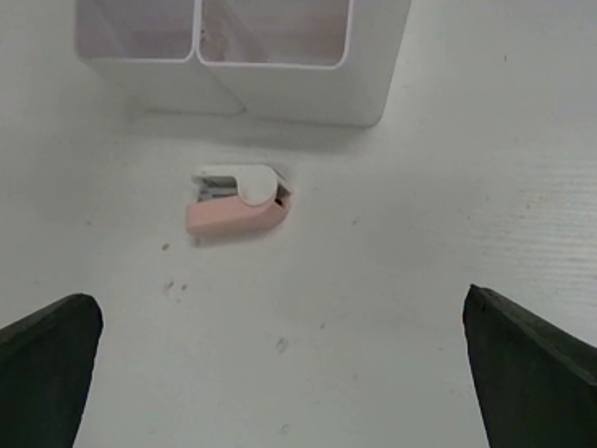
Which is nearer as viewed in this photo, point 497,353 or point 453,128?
point 497,353

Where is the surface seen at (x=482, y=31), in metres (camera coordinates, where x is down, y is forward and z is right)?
(-0.116, 0.384, 0.111)

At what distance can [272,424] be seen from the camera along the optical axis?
1.158 ft

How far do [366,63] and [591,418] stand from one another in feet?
0.946

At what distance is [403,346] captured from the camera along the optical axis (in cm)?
34.1

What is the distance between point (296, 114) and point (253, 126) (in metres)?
0.037

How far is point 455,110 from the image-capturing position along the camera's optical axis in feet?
1.226

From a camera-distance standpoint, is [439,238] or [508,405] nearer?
[508,405]

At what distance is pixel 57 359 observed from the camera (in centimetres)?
12.6

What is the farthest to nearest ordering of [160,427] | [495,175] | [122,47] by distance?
[122,47]
[160,427]
[495,175]

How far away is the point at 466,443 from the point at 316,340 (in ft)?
0.316

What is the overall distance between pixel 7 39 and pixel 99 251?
24.3 cm

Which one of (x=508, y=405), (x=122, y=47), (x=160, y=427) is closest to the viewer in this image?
(x=508, y=405)

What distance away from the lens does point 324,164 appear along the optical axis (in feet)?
1.296

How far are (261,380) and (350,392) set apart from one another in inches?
2.10

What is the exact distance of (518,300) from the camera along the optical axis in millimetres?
326

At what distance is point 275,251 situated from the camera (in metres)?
0.387

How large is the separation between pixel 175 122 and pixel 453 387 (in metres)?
0.259

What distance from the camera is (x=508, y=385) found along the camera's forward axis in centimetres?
11.7

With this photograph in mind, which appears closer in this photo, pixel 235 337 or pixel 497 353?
pixel 497 353

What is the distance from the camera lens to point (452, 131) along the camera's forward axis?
37.0 cm

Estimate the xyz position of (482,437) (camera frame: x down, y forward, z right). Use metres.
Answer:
(0.105, 0.312, 0.090)

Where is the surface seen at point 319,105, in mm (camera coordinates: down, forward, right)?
(-70, 379, 13)
